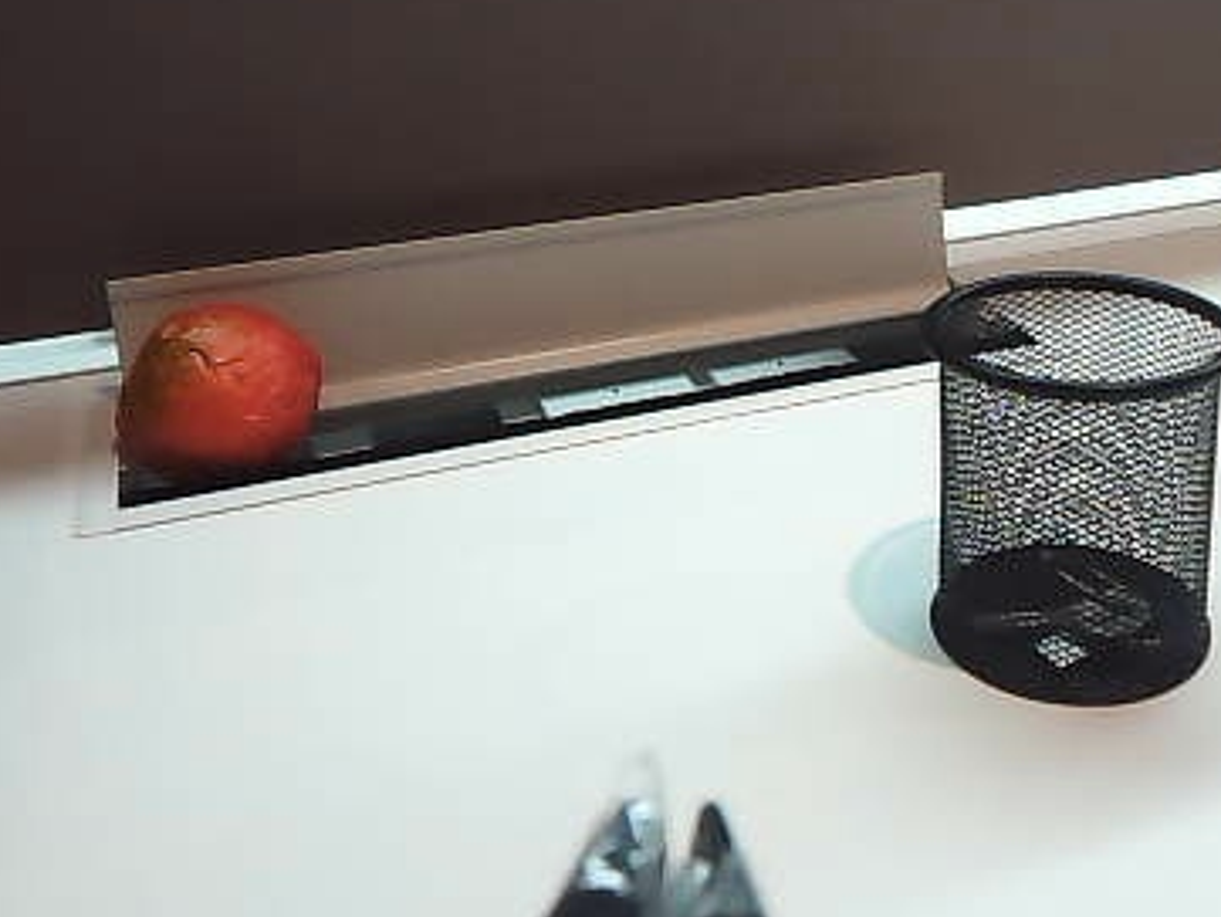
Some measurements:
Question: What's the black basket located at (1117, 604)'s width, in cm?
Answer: 7.6

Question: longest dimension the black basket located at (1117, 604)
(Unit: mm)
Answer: 128

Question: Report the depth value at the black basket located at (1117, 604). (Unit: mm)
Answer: 427

